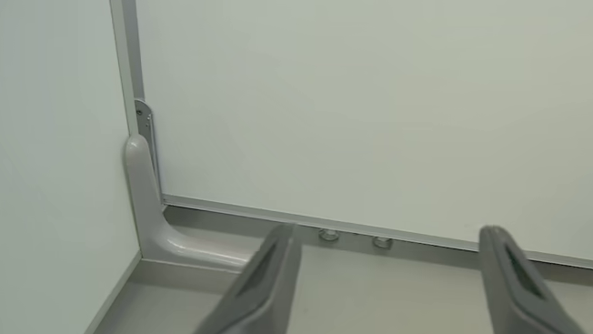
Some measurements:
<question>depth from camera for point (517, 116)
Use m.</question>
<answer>Roughly 0.604m</answer>
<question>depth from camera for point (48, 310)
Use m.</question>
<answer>Roughly 0.452m</answer>
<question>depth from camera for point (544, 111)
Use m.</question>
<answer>Roughly 0.593m</answer>
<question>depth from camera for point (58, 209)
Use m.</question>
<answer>Roughly 0.450m</answer>
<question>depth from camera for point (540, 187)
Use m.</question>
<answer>Roughly 0.651m</answer>
